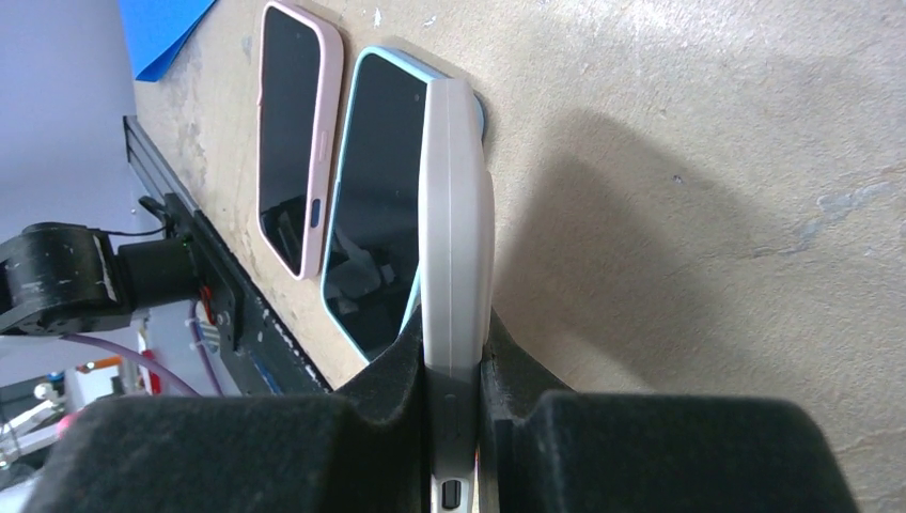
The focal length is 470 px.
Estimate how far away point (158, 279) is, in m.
0.418
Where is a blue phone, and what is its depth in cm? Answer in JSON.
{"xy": [369, 277], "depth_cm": 23.2}
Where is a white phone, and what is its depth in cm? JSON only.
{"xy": [454, 176], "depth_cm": 8.1}
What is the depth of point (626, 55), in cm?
13.1
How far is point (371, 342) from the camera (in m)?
0.242
